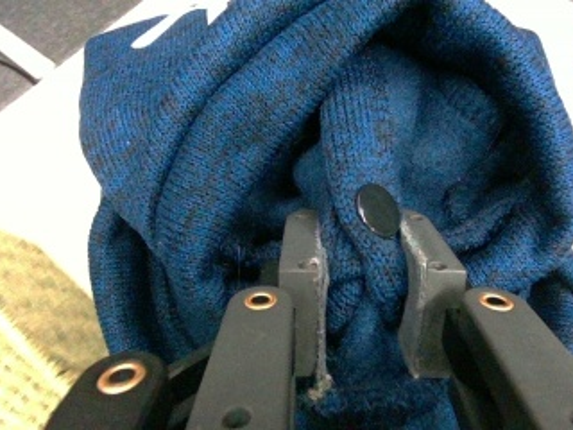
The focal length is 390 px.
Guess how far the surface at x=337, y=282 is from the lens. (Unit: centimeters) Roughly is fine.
~9 centimeters
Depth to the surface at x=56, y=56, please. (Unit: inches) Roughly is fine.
~52 inches
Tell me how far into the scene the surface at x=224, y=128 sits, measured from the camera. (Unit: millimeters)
~92 millimeters
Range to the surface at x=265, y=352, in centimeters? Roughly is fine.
~6 centimeters
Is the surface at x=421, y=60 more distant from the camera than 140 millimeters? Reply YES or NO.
NO
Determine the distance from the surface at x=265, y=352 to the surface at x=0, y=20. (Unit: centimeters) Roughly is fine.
~179 centimeters
